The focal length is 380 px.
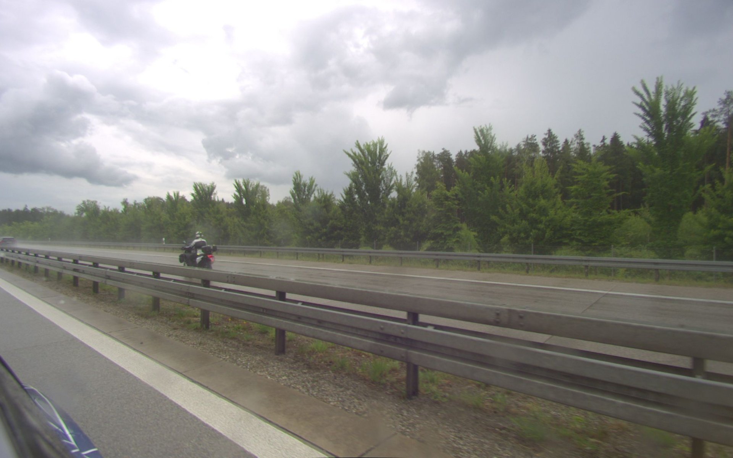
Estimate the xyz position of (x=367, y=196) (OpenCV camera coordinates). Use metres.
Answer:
(0.41, -1.89, 23.54)

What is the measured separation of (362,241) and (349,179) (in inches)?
171

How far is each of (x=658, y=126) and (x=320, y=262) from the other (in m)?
16.6

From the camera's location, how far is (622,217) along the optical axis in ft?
52.4

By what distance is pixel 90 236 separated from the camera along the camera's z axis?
195 ft

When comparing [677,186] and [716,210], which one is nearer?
[716,210]

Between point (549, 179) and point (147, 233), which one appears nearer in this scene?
point (549, 179)

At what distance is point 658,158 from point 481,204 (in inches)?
291

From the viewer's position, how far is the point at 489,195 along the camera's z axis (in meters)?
18.4

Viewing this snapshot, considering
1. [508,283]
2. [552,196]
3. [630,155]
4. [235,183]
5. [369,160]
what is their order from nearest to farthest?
1. [508,283]
2. [630,155]
3. [552,196]
4. [369,160]
5. [235,183]

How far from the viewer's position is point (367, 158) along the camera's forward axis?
23766 mm

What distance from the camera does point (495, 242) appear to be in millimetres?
19141

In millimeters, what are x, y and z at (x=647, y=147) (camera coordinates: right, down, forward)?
(11477, -3116, 15266)

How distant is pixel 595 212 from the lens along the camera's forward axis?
633 inches

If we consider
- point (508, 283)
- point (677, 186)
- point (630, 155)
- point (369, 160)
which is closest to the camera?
point (508, 283)

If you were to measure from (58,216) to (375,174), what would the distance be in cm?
8031

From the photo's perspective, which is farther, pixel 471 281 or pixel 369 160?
pixel 369 160

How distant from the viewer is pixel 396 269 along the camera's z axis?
17.1 meters

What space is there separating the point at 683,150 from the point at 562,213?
179 inches

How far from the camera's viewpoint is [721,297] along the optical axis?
30.7 feet

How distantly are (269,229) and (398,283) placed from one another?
20707mm

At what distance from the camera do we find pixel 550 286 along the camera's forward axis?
36.8 feet

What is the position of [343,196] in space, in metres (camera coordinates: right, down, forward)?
(-1.16, -2.06, 26.10)
